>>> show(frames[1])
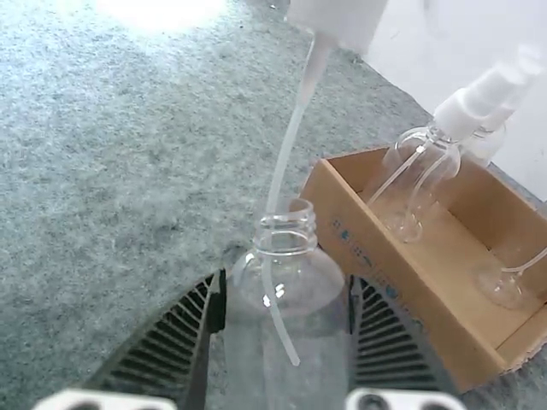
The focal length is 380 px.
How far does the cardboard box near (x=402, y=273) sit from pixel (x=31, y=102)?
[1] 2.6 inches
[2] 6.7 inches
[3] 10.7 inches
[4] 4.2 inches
3
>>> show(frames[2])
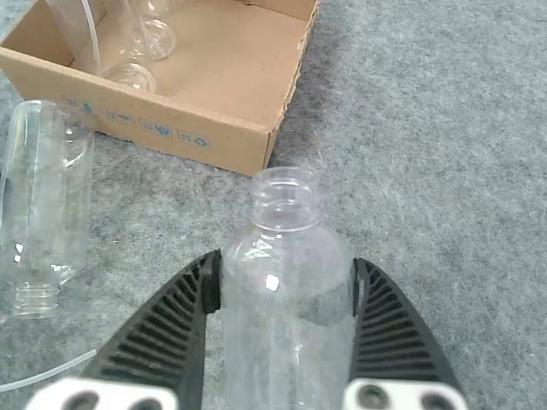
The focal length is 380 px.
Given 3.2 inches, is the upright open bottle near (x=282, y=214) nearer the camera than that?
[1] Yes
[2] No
2
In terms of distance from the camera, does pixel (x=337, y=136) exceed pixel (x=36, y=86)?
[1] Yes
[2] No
1
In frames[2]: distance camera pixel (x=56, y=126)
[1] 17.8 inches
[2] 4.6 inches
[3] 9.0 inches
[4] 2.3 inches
3
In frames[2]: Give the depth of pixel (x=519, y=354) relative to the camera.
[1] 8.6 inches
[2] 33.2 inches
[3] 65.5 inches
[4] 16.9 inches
1
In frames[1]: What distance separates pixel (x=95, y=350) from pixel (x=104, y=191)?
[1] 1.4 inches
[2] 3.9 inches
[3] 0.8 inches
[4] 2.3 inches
2
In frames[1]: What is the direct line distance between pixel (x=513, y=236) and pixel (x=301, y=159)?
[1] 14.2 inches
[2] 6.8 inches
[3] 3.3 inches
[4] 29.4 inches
2
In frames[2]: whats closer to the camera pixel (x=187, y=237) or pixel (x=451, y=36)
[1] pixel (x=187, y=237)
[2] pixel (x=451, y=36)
1
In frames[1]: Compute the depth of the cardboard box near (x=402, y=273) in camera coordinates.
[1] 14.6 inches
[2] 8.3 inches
2
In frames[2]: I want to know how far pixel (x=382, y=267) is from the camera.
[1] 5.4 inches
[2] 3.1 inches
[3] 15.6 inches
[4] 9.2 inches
4
